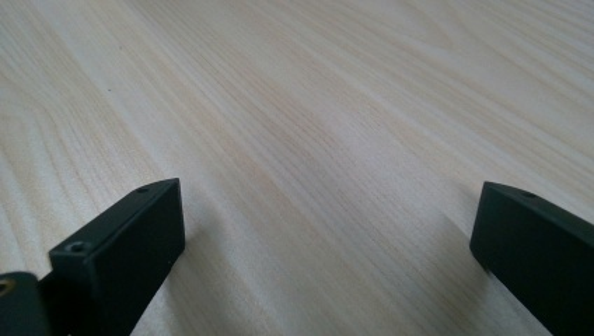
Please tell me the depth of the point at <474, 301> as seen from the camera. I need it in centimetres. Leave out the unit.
8.8
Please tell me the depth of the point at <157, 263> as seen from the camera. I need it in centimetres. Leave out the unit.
6.9
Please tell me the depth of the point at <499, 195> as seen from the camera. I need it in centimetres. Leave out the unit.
7.4
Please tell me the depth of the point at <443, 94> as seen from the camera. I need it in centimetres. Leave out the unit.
12.4
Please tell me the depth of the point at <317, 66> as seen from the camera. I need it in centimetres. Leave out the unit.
13.1
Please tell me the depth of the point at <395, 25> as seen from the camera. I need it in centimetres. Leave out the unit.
14.3
